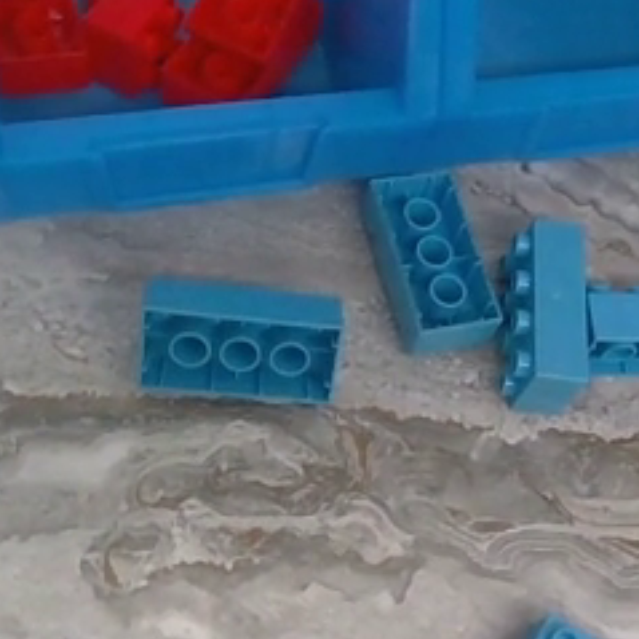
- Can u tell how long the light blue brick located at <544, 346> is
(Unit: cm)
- 6.9 cm
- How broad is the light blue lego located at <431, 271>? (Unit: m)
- 0.036 m
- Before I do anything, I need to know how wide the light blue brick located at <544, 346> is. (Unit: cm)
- 2.8 cm
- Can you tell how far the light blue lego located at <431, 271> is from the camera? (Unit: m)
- 0.371 m
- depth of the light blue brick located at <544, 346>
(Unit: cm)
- 36.0 cm
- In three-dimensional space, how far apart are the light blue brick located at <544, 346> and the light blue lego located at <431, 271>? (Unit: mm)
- 48 mm
